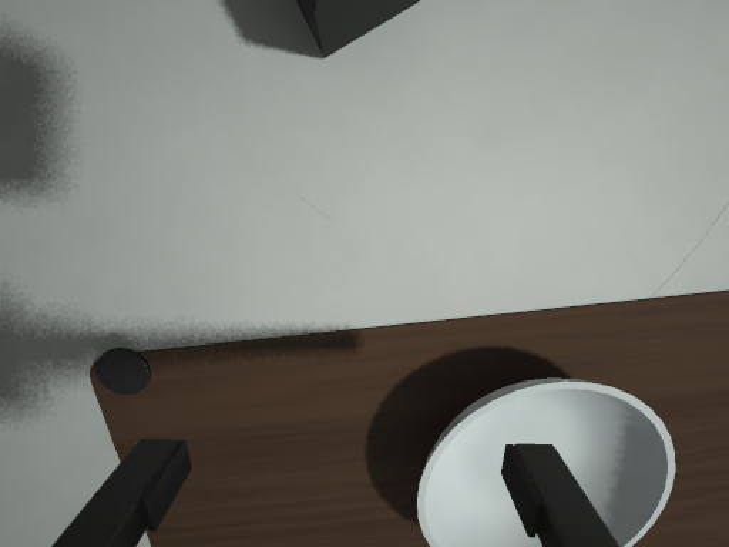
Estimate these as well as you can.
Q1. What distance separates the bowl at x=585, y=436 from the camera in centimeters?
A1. 15.2 cm

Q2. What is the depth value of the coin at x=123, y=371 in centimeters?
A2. 13.7 cm

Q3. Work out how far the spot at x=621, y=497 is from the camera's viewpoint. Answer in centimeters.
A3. 14.8 cm

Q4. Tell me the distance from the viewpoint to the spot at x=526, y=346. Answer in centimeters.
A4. 14.4 cm

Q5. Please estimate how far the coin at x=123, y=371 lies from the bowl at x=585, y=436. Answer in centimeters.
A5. 20.0 cm

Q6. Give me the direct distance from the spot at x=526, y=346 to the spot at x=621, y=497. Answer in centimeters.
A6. 8.0 cm

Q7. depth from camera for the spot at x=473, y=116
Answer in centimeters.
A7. 11.9 cm

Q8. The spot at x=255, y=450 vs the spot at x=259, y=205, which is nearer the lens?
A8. the spot at x=259, y=205

